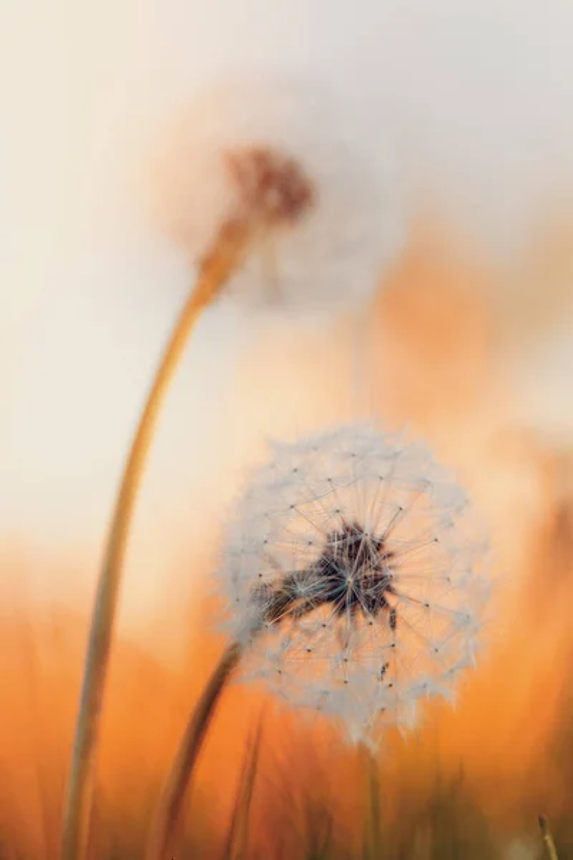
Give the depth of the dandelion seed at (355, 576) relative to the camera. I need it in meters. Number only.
0.199
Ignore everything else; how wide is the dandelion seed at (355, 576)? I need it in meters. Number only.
0.040
